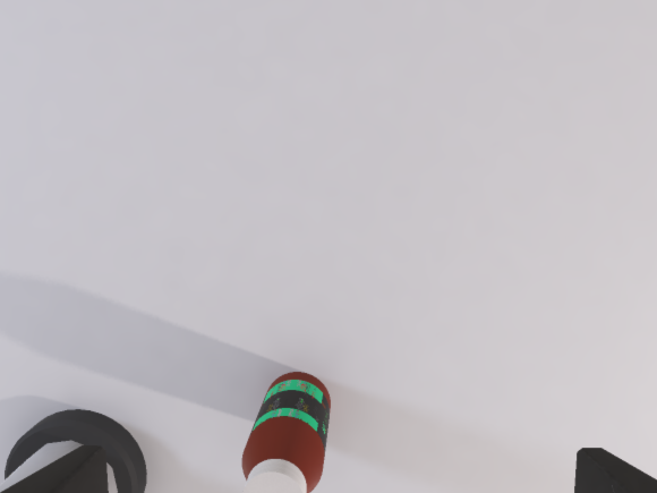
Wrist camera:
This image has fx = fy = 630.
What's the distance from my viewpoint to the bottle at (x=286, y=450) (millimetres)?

315 millimetres

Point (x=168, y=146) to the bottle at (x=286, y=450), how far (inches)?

7.9 inches

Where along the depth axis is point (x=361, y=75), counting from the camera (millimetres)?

381 millimetres

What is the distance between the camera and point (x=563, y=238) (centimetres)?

38.9 centimetres

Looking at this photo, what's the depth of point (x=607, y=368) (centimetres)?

40.0 centimetres

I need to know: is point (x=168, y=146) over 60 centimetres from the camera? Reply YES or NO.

NO

